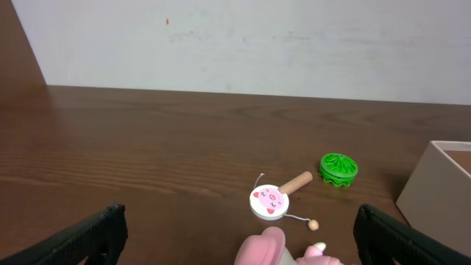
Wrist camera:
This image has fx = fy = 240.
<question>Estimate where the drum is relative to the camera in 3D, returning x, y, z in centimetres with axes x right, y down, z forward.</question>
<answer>3.9, 8.7, 29.9</answer>
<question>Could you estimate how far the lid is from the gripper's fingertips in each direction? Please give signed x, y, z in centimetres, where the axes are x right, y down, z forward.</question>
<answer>14.4, 1.7, 24.4</answer>
